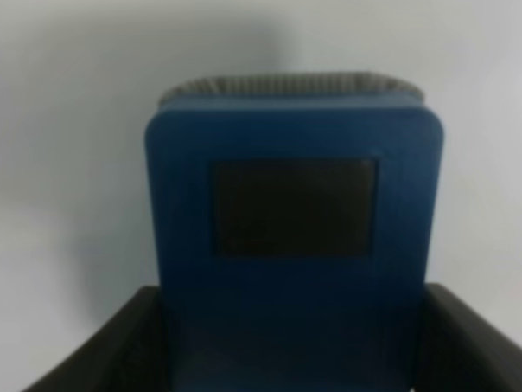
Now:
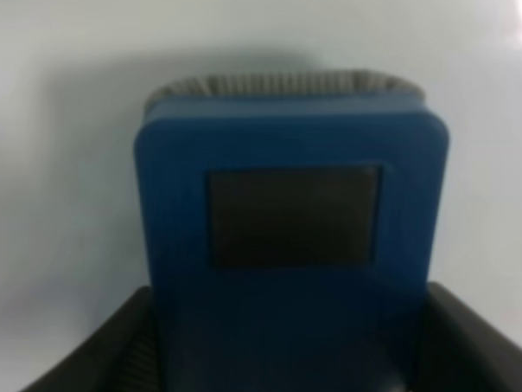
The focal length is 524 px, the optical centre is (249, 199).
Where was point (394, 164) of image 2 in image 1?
moved
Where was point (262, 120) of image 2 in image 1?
moved
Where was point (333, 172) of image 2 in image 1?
moved
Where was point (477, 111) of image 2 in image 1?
out of view
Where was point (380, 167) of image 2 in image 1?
moved
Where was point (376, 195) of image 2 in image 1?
moved
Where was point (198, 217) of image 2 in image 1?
moved
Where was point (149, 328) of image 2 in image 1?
on the gripper
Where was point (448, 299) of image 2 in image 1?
on the gripper
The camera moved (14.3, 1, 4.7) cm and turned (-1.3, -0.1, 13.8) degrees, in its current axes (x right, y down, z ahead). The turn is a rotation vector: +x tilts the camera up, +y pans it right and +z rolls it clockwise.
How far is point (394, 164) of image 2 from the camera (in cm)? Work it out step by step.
Same point in image 1: it moved, so can't triangulate
Estimated depth ≈ 9.1 cm
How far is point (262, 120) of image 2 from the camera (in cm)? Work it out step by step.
Same point in image 1: it moved, so can't triangulate
Estimated depth ≈ 8.8 cm
